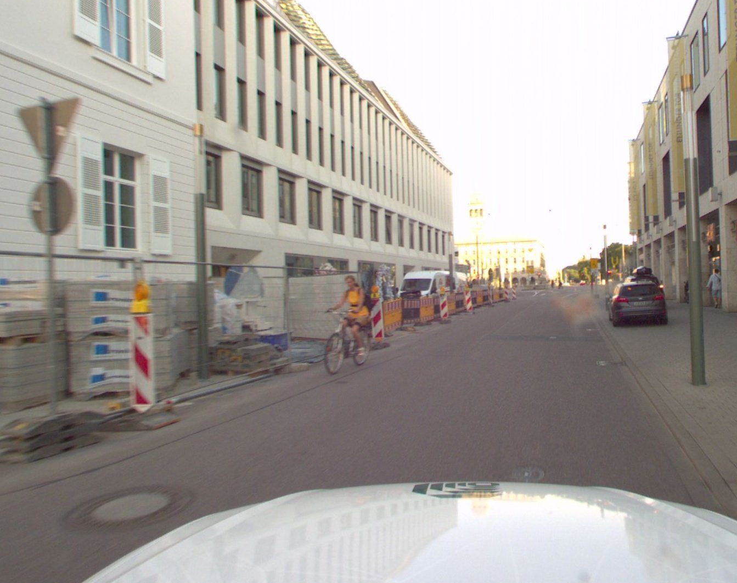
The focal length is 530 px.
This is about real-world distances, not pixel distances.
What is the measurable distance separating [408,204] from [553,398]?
33.8 metres

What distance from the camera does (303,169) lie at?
81.8 feet

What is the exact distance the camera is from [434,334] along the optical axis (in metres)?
17.0

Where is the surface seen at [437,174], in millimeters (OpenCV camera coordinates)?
(6516, -10508, 47857)

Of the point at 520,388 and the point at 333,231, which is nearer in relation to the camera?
the point at 520,388

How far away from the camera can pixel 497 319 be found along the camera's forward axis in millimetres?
22263

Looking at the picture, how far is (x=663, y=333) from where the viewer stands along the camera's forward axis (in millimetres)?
13910

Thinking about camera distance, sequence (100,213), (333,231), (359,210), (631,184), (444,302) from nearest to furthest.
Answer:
1. (100,213)
2. (444,302)
3. (333,231)
4. (359,210)
5. (631,184)

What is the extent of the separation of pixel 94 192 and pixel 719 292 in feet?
77.6

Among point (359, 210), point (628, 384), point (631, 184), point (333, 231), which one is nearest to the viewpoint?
point (628, 384)

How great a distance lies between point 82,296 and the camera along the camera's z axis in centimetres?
839

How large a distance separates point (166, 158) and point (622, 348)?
13.6 m

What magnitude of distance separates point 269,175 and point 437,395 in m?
17.2

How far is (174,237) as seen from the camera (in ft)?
54.9

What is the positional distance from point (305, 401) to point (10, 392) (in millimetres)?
3865

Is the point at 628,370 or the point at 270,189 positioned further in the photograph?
the point at 270,189

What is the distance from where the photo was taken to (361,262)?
1227 inches

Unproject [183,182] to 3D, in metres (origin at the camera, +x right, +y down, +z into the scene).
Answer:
(-5.44, -3.27, 17.11)

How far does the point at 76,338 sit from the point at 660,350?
10.6 m

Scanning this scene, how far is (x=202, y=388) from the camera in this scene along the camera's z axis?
8725mm

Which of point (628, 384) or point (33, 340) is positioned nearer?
point (628, 384)

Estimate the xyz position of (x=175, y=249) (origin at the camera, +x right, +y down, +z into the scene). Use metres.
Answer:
(-5.53, -1.23, 16.71)

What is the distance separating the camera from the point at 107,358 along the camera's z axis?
8455 mm
